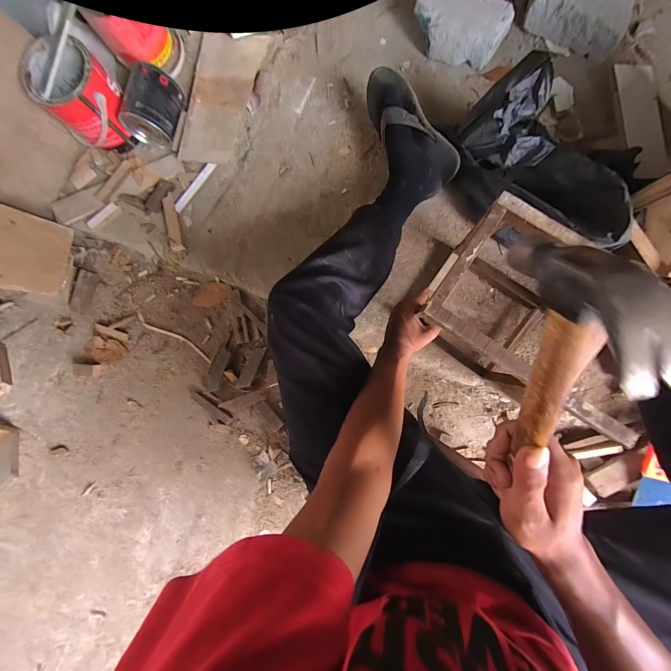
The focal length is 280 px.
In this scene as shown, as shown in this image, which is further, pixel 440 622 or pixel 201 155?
pixel 201 155

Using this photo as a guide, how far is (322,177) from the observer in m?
0.700

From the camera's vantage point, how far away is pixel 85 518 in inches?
28.68

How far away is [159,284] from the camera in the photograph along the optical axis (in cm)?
74.9

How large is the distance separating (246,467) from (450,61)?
3.620ft

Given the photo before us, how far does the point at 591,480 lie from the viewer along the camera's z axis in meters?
0.636

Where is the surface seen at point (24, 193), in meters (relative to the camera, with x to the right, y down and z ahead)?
(-0.741, -0.339, 0.678)

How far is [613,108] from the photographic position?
0.632 meters

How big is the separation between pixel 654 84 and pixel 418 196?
0.585 meters

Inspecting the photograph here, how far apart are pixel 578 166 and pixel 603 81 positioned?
0.959 ft

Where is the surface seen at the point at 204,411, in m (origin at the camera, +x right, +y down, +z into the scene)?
(-0.334, 0.194, 0.724)

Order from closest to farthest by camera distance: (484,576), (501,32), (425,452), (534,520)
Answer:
(534,520), (484,576), (425,452), (501,32)

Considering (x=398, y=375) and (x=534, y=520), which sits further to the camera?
(x=398, y=375)

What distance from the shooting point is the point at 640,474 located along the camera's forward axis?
60.4 centimetres

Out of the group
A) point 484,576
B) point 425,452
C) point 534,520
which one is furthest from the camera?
point 425,452

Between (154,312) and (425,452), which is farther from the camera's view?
(154,312)

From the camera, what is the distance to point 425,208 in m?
0.676

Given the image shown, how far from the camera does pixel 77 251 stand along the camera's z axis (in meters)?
0.761

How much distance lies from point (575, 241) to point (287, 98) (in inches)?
28.33

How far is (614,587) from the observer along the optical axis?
0.241 m

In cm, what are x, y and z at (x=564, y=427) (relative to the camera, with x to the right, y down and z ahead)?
(53.0, 21.3, 65.9)

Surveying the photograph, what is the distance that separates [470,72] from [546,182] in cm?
36.1
